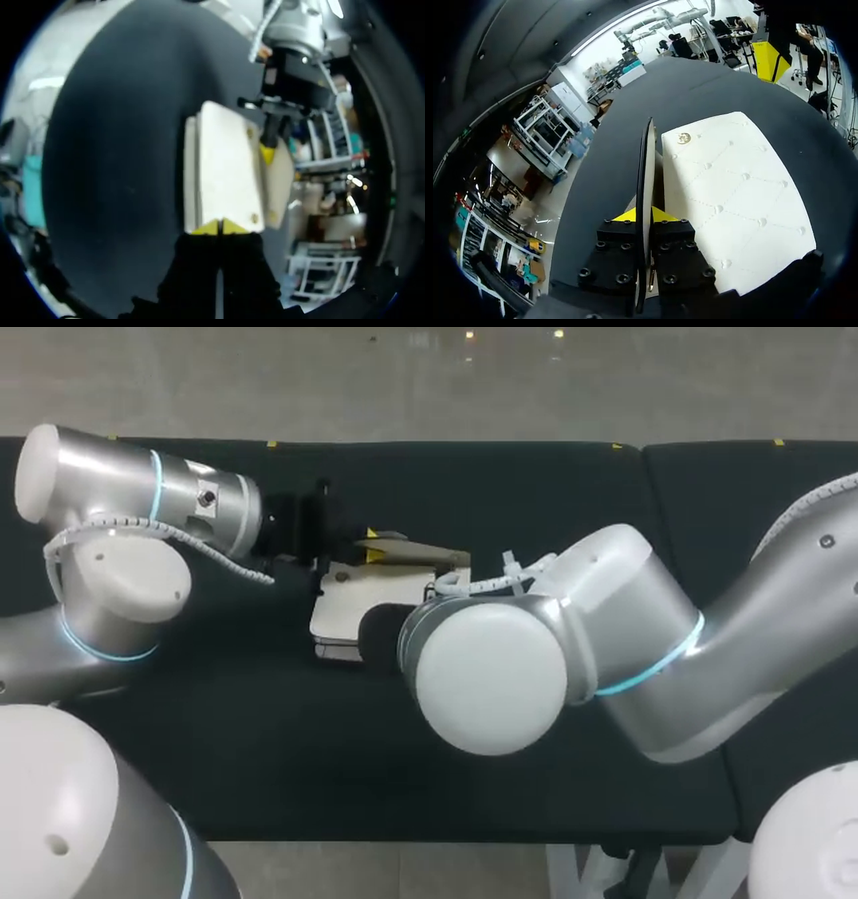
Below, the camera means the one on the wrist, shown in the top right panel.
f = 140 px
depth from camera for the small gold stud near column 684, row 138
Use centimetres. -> Approx. 18 centimetres
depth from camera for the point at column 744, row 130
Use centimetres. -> Approx. 13 centimetres
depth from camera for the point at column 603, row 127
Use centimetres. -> Approx. 69 centimetres
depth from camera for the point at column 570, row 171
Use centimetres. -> Approx. 317 centimetres
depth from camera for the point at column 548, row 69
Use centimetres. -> Approx. 404 centimetres
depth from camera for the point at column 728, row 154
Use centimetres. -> Approx. 13 centimetres
